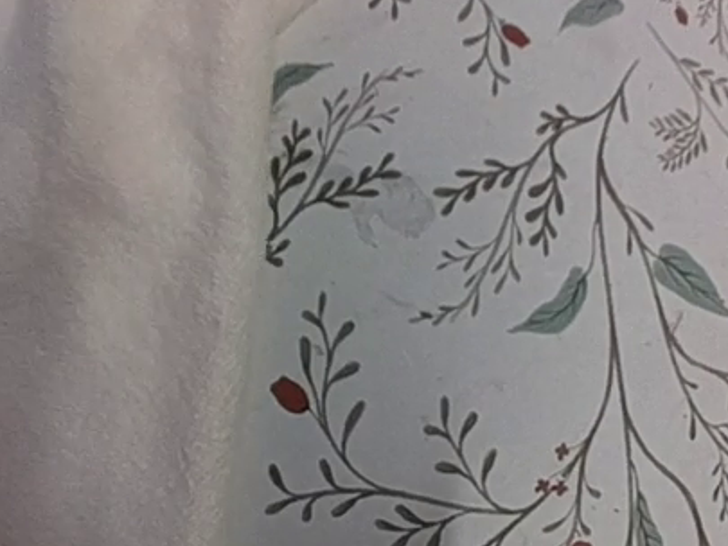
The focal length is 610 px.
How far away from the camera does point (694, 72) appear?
0.617 feet

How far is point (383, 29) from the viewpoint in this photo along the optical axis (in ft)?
0.610

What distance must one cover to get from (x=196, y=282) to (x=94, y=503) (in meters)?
0.069

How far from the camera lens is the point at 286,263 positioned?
0.552 feet

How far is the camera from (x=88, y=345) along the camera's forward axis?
0.531 feet

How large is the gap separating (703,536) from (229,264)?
162 mm

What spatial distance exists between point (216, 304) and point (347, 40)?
9.1 cm

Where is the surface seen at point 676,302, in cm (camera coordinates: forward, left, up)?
(16.9, -9.5, -0.8)

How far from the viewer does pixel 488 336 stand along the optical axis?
165 millimetres

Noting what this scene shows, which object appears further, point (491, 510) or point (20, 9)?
point (20, 9)

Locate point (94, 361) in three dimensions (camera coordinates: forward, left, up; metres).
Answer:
(0.161, 0.076, -0.024)

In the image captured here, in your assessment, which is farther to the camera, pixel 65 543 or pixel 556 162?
pixel 556 162

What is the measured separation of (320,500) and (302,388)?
1.19 inches

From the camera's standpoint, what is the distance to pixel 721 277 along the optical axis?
0.171 meters

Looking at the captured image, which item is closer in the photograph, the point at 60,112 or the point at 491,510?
the point at 491,510

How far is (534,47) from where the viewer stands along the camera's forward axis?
0.187 meters

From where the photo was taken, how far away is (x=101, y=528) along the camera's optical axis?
15.1 cm

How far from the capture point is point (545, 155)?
0.584 ft

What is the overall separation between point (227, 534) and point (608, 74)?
0.183m

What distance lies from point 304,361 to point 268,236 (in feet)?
0.119

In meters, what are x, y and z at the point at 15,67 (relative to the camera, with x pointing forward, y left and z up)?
(0.181, 0.120, 0.071)
